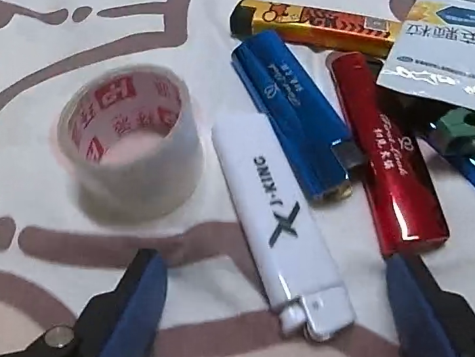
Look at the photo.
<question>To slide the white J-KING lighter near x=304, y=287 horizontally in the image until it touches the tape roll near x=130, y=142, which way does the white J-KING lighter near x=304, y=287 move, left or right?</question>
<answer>Left</answer>
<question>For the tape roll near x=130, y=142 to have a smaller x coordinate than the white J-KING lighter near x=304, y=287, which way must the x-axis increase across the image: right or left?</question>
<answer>Right</answer>
